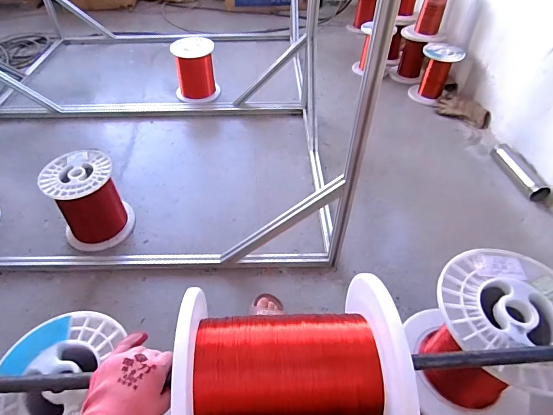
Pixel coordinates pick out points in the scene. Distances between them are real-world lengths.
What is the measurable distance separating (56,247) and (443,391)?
108.1 centimetres

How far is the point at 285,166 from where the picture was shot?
136.5cm

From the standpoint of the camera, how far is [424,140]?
4.952ft

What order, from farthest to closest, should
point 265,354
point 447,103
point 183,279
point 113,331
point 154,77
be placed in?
point 154,77 → point 447,103 → point 183,279 → point 113,331 → point 265,354

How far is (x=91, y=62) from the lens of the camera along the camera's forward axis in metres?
1.90

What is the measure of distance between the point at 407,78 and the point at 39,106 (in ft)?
5.60

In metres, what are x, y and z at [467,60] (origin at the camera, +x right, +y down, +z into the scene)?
(0.830, -0.647, 1.595)

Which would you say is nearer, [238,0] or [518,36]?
[518,36]

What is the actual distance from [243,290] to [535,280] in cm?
66.1

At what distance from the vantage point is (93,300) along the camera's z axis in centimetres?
96.9

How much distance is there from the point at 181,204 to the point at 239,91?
0.72 meters

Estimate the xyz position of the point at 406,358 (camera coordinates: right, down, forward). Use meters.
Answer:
(0.125, 0.146, 0.372)

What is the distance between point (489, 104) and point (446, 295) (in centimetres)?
126.5

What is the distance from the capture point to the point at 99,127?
151.2cm

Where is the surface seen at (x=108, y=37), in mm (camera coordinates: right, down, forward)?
(-1015, -1024, 2067)

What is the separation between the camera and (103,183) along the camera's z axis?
973mm

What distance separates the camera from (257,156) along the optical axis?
1.41 m

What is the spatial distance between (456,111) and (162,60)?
1.48 meters

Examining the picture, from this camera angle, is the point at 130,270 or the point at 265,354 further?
the point at 130,270

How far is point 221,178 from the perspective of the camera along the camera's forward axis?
132.6cm

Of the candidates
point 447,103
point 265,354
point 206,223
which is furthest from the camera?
point 447,103

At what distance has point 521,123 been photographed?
134.3 centimetres

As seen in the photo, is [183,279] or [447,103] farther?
[447,103]
